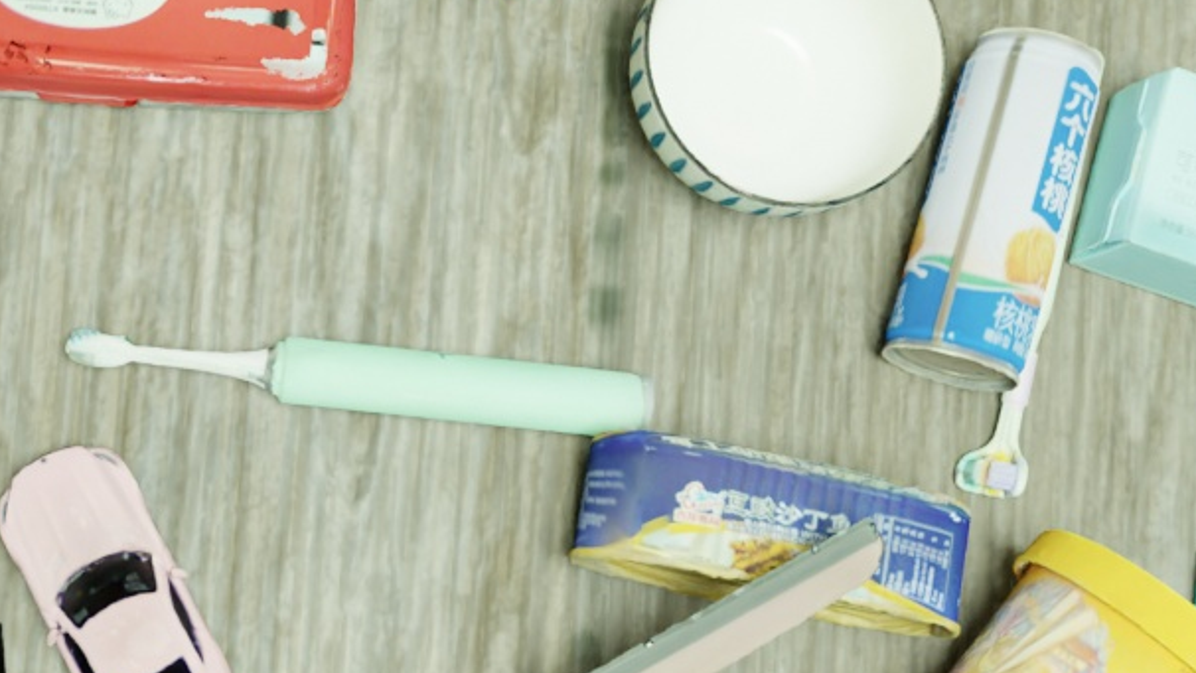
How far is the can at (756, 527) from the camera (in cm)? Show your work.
Edge pixels: (581, 497), (965, 568)
Real size across the view ≈ 14.5 cm
Apparent size = sqrt((965 - 581)^2 + (568 - 497)^2) = 391 px
Focal length ≈ 1810 px
Depth = focal length * real size / apparent size = 1810 * 14.5 / 391 = 67.1 cm
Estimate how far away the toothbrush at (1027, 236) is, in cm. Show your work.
Edge pixels: (1044, 32), (962, 491)
Real size across the view ≈ 18.7 cm
Apparent size = sqrt((1044 - 962)^2 + (491 - 32)^2) = 466 px
Depth = focal length * real size / apparent size = 1810 * 18.7 / 466 = 72.6 cm
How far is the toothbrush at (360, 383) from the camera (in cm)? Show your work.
Edge pixels: (64, 346), (652, 409)
Real size across the view ≈ 22.4 cm
Apparent size = sqrt((652 - 64)^2 + (409 - 346)^2) = 591 px
Depth = focal length * real size / apparent size = 1810 * 22.4 / 591 = 68.6 cm
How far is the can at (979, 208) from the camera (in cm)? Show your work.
Edge pixels: (1050, 32), (951, 385)
Real size across the view ≈ 14.3 cm
Apparent size = sqrt((1050 - 951)^2 + (385 - 32)^2) = 367 px
Depth = focal length * real size / apparent size = 1810 * 14.3 / 367 = 70.5 cm
